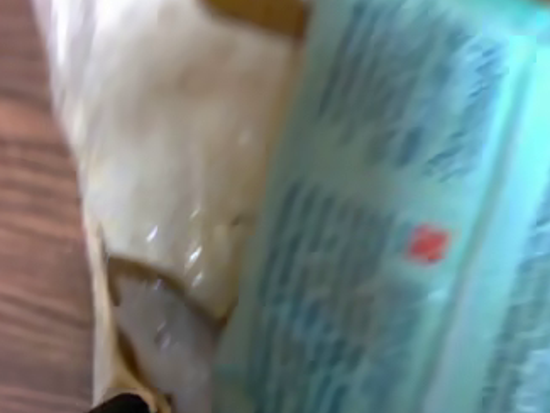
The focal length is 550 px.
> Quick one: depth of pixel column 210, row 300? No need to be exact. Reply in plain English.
It's 14 cm away.
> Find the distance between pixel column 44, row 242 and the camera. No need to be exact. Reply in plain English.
About 15 cm.
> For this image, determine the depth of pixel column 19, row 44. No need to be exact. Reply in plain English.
About 15 cm.
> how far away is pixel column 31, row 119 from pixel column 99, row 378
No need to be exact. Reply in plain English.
About 7 cm apart.
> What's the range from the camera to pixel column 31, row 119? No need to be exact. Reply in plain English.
15 cm from the camera.
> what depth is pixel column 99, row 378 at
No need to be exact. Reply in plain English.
16 cm from the camera.
